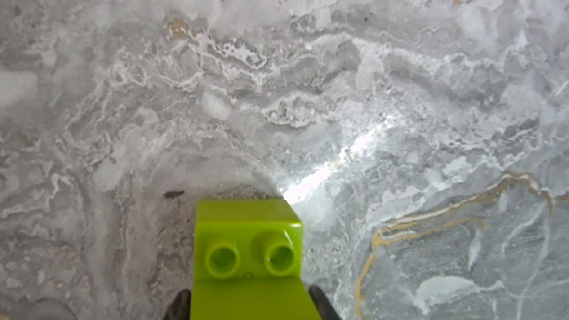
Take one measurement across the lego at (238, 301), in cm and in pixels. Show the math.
True size ≈ 3.1 cm
Endpoints: (191, 301), (313, 303)
Apparent size = sqrt((313 - 191)^2 + (303 - 301)^2) = 122 px
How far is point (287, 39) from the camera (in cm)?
10.3
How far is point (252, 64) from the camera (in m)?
0.102
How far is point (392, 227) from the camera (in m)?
0.119
